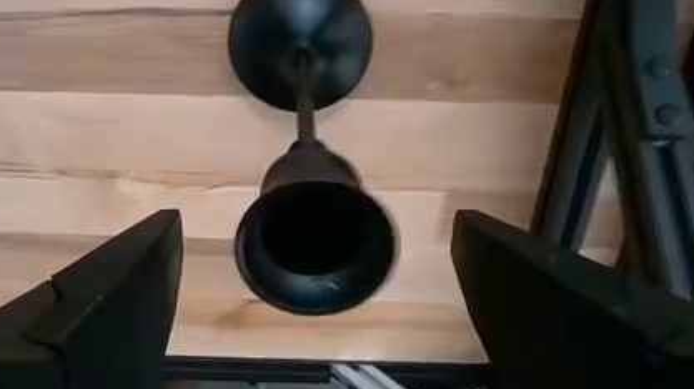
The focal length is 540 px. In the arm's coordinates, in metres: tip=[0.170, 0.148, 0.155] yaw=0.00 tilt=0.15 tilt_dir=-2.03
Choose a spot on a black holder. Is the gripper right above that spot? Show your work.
Black holder: at (317, 235)
Where the gripper would land: (324, 207)
Gap right in the image ≈ -0.001 m
Gap up in the image ≈ -0.006 m
Image right, in the arm's axes = (cos(yaw), sin(yaw)) = (cos(0.00), sin(0.00)) = (1.000, 0.000)
Image up, in the arm's axes = (-sin(yaw), cos(yaw)) = (0.000, 1.000)
Move = gap right × image right + gap up × image up = -0.001 × (1.000, 0.000) + (-0.006) × (0.000, 1.000) = (-0.001, -0.006) m
New position = tip + move = (0.170, 0.148) + (-0.001, -0.006) = (0.169, 0.142) m
Length of the move = √((-0.001)² + (-0.006)²) = 0.006 m
Lined up (within 0.02 m)? 0.006 < 0.02, so yes
